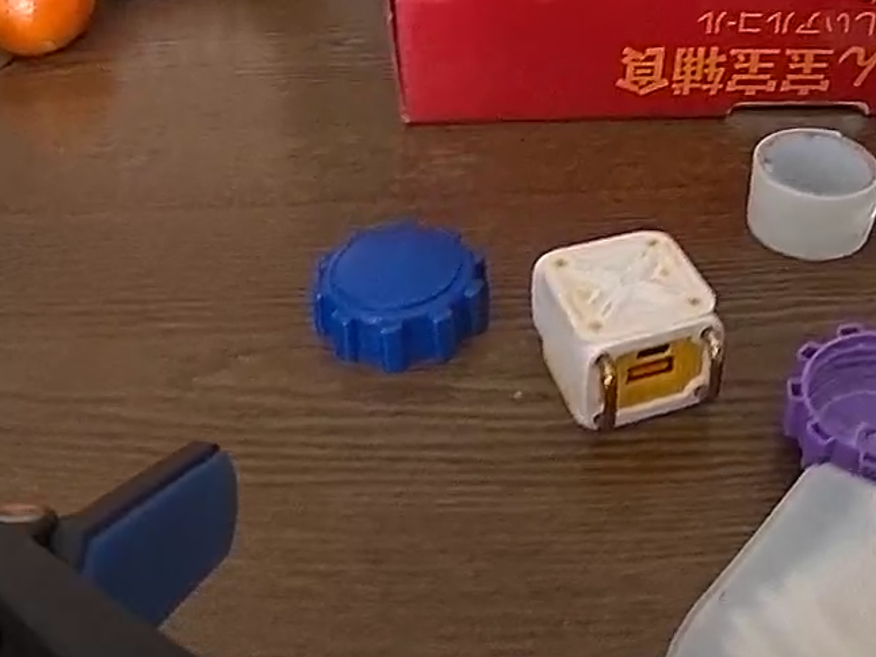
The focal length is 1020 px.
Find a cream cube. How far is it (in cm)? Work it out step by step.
Position in the image: (623, 312)
Opposite edges: (605, 239), (653, 417)
Size in the image = √((653 - 605)² + (417 - 239)²) = 184 px
Physical size ≈ 5.1 cm
Distance = focal length × physical size / size in the image = 1020 × 5.1 / 184 = 28.3 cm
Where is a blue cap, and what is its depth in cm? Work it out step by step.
Position in the image: (398, 300)
Opposite edges: (312, 298), (488, 298)
Size in the image = 488 - 312 = 176 px
Physical size ≈ 5.2 cm
Distance = focal length × physical size / size in the image = 1020 × 5.2 / 176 = 30.1 cm
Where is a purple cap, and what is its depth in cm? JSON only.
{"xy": [872, 390], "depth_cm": 25.7}
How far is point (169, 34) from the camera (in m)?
0.490
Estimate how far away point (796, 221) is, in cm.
32.6
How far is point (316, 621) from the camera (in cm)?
21.6
